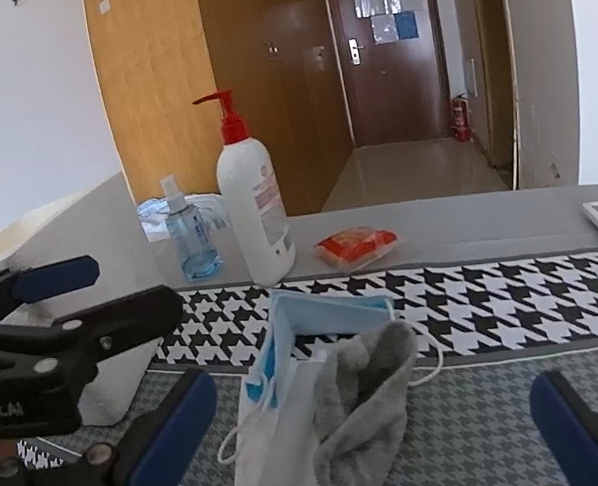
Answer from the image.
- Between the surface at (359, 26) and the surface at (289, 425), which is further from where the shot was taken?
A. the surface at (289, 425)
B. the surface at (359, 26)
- B.
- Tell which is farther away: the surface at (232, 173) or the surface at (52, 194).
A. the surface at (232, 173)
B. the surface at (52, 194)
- B.
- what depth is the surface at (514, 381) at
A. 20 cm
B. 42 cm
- A.
